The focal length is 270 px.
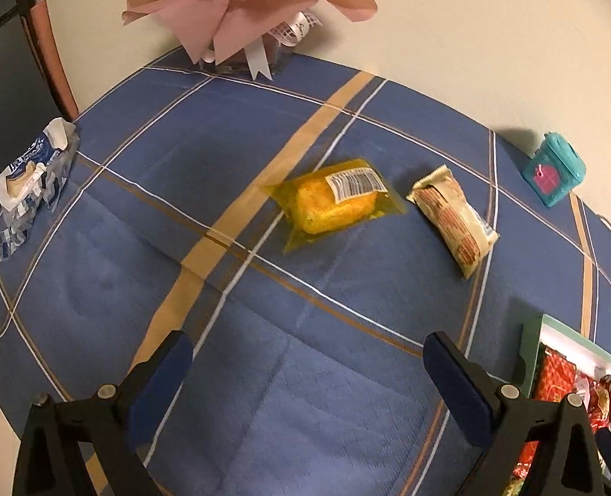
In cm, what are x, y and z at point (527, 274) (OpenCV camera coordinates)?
(24.7, 2.7, 22.9)

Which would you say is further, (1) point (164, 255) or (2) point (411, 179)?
(2) point (411, 179)

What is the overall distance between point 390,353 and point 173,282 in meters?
0.180

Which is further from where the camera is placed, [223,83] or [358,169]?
[223,83]

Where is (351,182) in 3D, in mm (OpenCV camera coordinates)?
(35, -50, 203)

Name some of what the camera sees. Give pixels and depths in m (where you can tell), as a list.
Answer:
- yellow cake packet [336, 203]: 0.201 m
- pink paper bouquet [236, 7]
- beige snack packet [455, 221]: 0.217 m
- crumpled blue-and-white wrapper [32, 176]
- blue plaid tablecloth [263, 395]: 0.171 m

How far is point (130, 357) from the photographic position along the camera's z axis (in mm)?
172

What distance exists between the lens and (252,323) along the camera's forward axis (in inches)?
7.66

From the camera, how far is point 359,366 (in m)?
0.185

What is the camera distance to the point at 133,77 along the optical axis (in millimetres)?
375

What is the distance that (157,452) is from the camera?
139 mm

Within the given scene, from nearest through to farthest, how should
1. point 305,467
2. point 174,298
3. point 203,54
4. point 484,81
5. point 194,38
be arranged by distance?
point 305,467
point 174,298
point 194,38
point 203,54
point 484,81

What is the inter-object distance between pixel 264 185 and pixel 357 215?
93mm

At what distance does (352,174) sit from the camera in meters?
0.206

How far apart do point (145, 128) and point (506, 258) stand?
46.4 cm

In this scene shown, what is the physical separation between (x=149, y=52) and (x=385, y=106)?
1.607ft

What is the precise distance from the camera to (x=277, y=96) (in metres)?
0.329

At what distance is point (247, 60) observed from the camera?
304 millimetres
